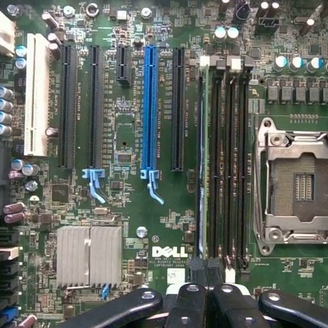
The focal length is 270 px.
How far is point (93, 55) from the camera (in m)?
0.19
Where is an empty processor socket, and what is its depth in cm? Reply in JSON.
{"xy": [304, 180], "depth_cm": 20.3}
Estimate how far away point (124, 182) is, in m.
0.20
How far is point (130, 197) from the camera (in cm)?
20.2
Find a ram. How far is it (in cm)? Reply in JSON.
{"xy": [205, 164], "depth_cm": 19.1}
